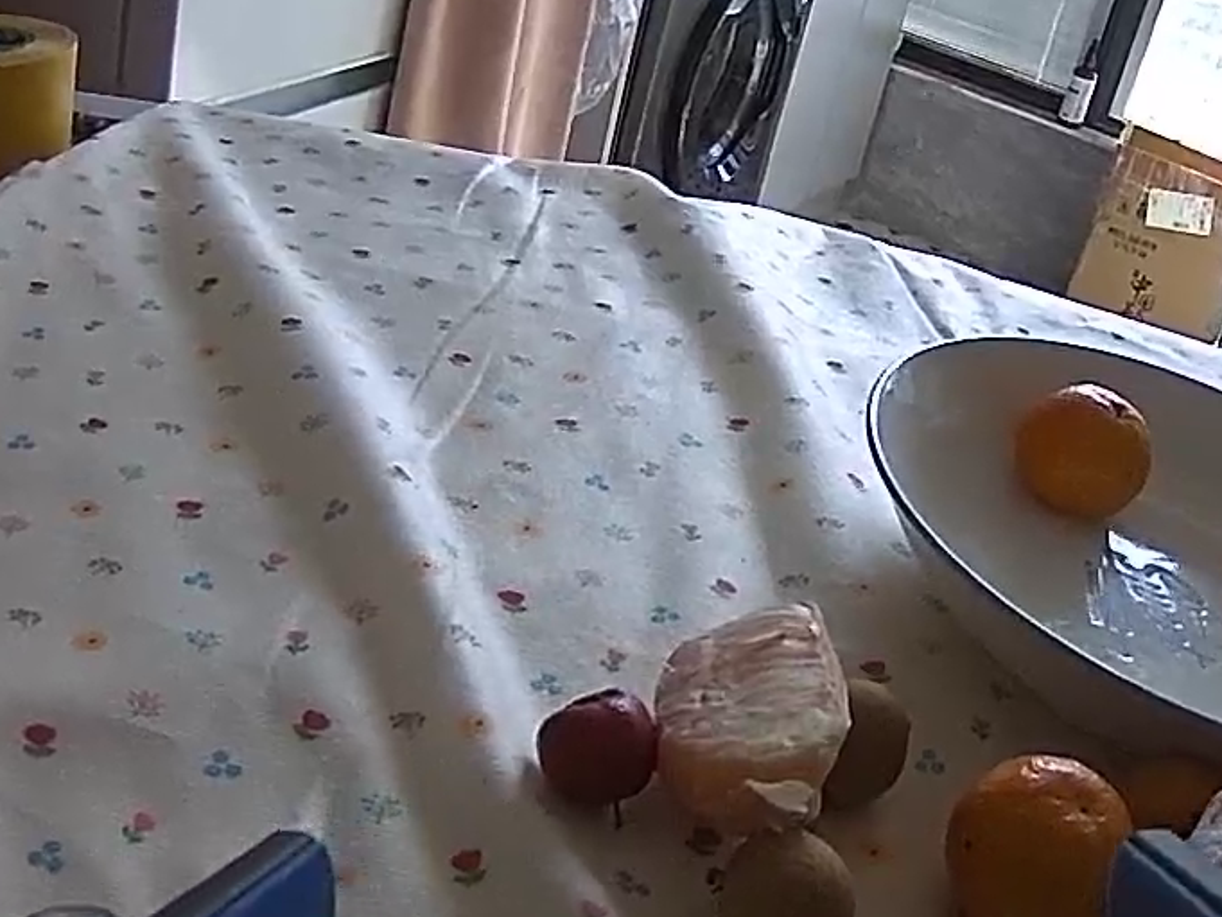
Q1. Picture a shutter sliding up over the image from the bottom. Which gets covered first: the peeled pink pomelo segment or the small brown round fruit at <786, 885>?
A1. The small brown round fruit

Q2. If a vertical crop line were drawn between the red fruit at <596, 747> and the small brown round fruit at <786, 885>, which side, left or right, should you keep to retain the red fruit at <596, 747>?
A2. Left

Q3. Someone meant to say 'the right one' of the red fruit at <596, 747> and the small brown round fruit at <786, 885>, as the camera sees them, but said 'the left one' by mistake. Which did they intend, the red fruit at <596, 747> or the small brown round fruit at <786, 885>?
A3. The small brown round fruit

